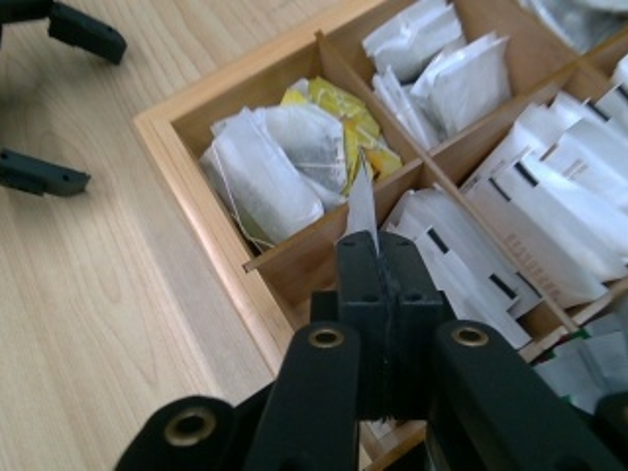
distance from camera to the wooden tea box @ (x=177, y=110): 6.5 inches.
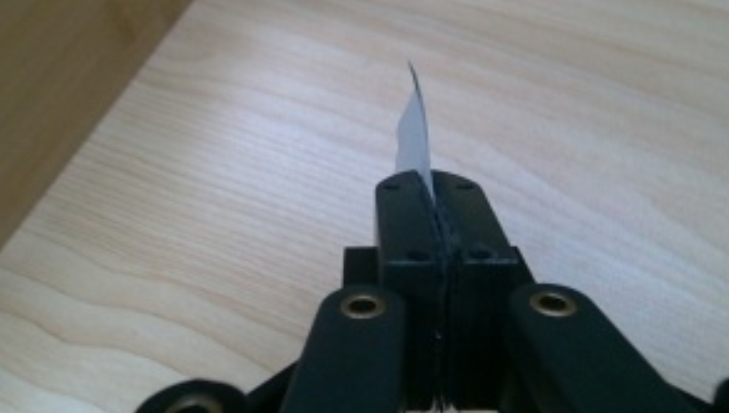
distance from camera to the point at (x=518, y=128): 8.3 inches.
